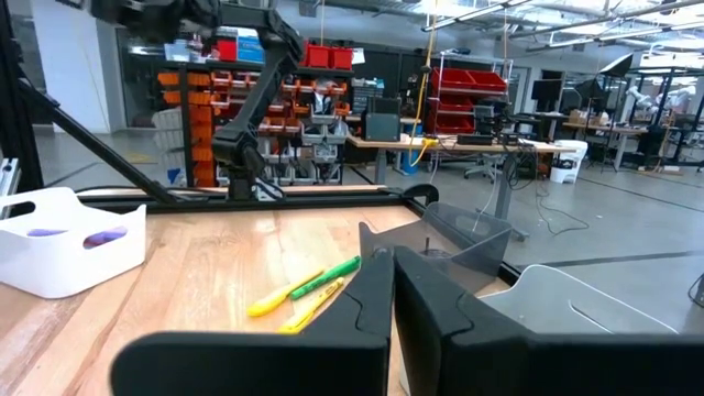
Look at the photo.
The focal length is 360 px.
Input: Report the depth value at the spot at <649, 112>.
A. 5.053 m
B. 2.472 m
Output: A
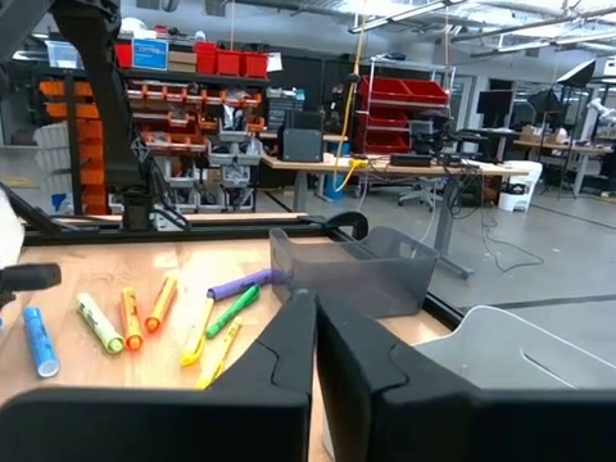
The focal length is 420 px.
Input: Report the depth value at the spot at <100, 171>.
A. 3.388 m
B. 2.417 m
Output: B
